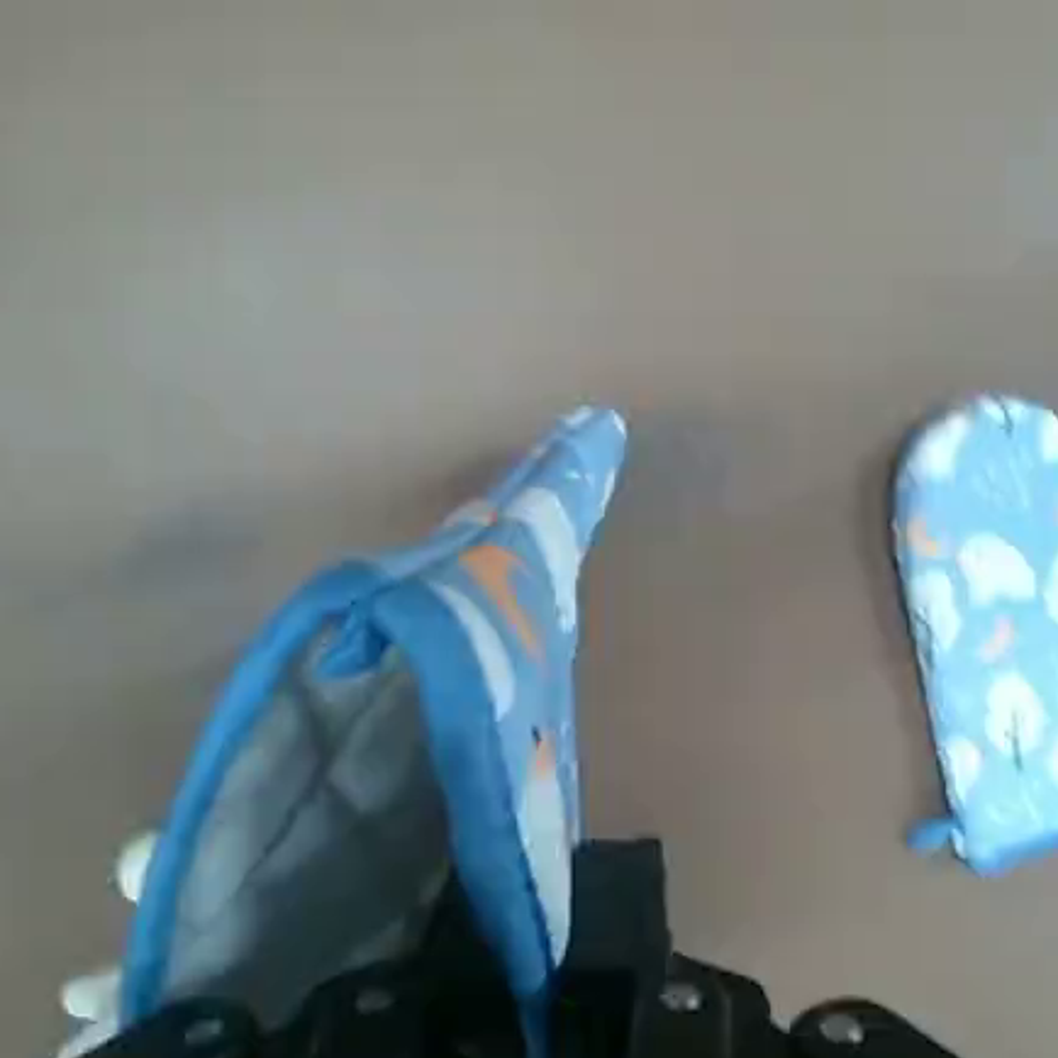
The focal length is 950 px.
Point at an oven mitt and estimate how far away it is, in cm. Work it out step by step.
Pixel: (1034, 620)
Endpoints: (1005, 866), (1040, 406)
Size in the image = √((1040 − 1005)² + (866 − 406)²) = 461 px
True size ≈ 25.9 cm
Distance = focal length × true size / size in the image = 950 × 25.9 / 461 = 53.4 cm
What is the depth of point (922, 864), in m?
0.546
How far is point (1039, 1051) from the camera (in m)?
0.600
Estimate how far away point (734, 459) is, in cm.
46.7
